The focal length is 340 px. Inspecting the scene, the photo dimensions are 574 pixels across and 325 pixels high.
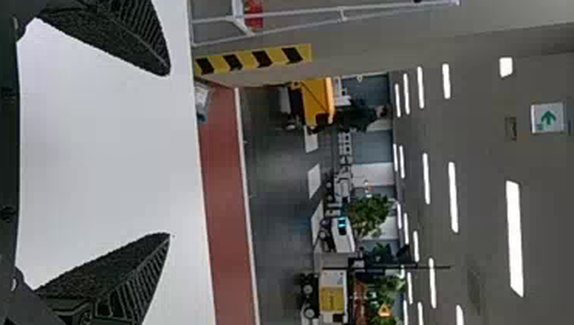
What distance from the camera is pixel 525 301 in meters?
3.511

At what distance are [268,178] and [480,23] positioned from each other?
2.866m

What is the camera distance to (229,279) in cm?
290.2

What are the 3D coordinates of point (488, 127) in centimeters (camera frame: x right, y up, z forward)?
(260.3, 45.0, 419.5)

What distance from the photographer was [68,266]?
277 millimetres

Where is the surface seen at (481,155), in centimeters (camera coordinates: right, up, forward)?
(270.5, 9.7, 451.4)

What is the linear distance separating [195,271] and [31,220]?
253mm

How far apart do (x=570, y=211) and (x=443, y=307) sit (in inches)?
213.59

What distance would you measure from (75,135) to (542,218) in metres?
3.819

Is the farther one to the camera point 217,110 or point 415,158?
point 415,158

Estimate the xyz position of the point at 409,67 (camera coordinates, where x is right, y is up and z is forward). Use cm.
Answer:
(93.4, 72.7, 249.6)

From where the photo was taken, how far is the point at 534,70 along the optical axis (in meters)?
2.975

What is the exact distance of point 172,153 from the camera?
43.0 cm

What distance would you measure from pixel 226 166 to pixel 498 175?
329.1 centimetres

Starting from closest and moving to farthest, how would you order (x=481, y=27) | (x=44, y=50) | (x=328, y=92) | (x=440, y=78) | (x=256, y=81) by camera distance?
(x=44, y=50) < (x=481, y=27) < (x=256, y=81) < (x=328, y=92) < (x=440, y=78)

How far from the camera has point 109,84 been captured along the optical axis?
327mm

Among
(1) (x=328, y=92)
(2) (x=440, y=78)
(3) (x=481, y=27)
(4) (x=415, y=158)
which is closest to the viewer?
(3) (x=481, y=27)

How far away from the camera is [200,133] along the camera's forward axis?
2.485 meters

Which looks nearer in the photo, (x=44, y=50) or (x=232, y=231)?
(x=44, y=50)

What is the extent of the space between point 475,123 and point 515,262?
1.979 meters

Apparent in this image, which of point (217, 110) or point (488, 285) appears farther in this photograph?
point (488, 285)

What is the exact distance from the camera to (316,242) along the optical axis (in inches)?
283.11

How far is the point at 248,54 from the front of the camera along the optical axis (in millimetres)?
2053
